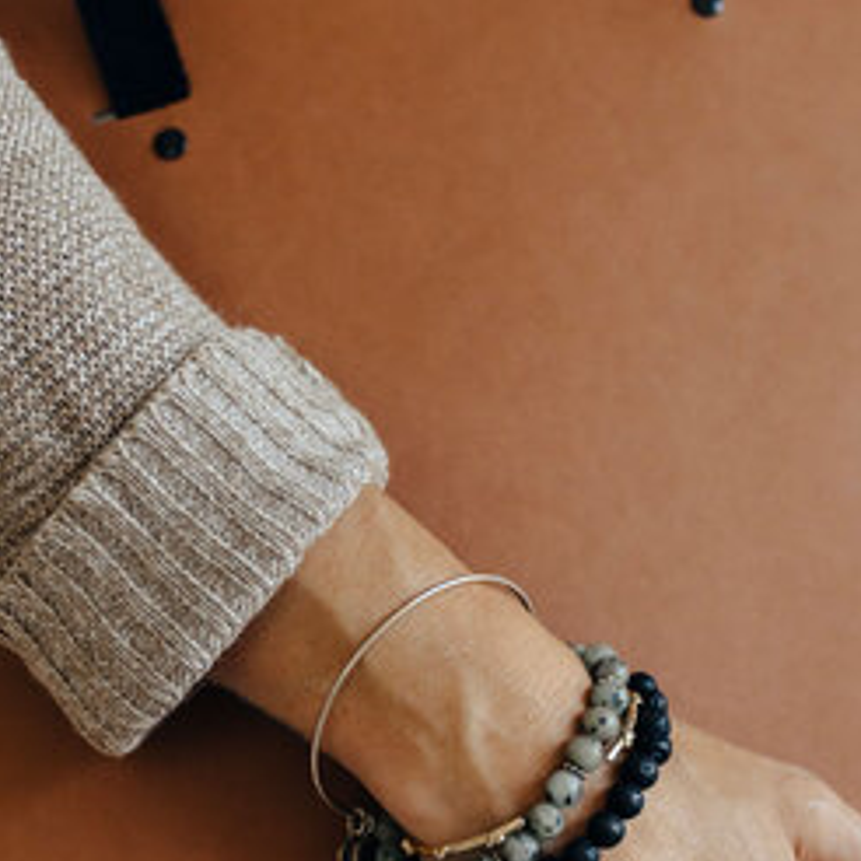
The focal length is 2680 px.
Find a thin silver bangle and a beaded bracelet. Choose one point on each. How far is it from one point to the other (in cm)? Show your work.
Thin silver bangle: pixel (369, 645), depth ≈ 53.0 cm
Beaded bracelet: pixel (523, 838), depth ≈ 52.4 cm
Difference across the image ≈ 4.9 cm
Depth difference = 53.0 - 52.4 = 0.6 cm
Distance = √(difference across the image² + depth difference²) = √(4.9² + 0.6²) = 4.9 cm
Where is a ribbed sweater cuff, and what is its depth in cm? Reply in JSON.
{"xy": [180, 533], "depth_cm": 52.1}
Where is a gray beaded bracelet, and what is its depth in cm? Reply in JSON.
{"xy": [516, 838], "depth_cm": 52.4}
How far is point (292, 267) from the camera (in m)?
0.592
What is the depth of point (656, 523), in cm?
58.5
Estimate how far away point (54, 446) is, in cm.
52.2
